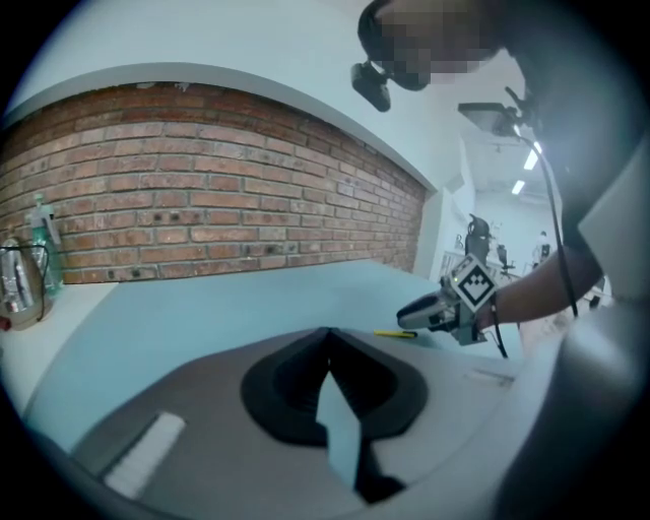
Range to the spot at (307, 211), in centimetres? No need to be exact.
About 63 centimetres.

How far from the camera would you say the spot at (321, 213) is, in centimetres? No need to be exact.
About 68 centimetres.

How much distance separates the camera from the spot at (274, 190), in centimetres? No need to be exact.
About 53 centimetres.

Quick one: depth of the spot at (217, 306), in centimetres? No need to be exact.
About 33 centimetres.

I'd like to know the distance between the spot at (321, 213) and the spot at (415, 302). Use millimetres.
About 521 millimetres.

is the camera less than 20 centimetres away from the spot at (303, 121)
No.

